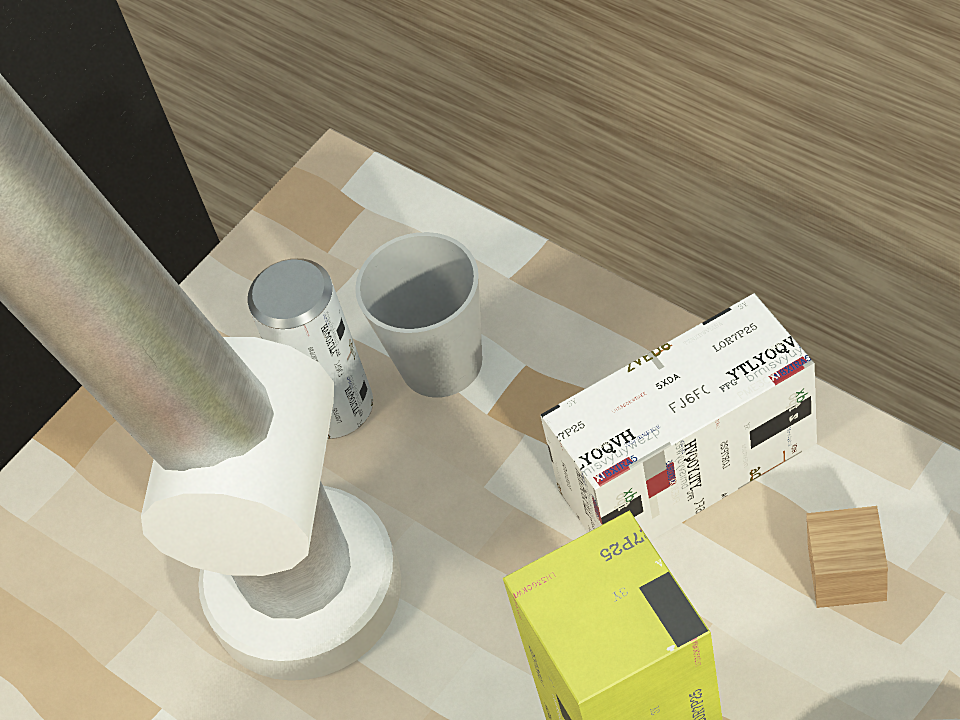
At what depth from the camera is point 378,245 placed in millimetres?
1389

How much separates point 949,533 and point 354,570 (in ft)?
1.180

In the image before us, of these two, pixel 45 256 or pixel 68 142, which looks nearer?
pixel 45 256

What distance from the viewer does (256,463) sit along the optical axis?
105.6 centimetres

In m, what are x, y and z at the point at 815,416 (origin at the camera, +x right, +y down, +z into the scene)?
(0.206, 0.035, 1.217)

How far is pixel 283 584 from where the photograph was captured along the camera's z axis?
3.792 feet

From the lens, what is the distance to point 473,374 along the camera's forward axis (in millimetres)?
1305

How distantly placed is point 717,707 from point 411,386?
36.8cm

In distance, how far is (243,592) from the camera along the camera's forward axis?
118.3 centimetres

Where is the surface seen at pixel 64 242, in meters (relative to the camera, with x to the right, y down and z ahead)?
(-0.192, -0.054, 0.918)

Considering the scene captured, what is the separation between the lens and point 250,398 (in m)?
1.053

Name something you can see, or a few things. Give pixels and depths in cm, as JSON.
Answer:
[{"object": "can", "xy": [315, 330], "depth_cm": 120.5}, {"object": "cube", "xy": [847, 556], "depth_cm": 115.0}]

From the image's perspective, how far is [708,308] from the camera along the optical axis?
7.326 ft

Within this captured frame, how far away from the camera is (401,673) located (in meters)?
1.198

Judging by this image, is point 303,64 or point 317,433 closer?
point 317,433

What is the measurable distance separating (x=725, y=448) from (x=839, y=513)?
3.05 inches

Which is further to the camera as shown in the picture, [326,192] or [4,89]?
[326,192]

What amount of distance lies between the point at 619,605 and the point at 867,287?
1313mm
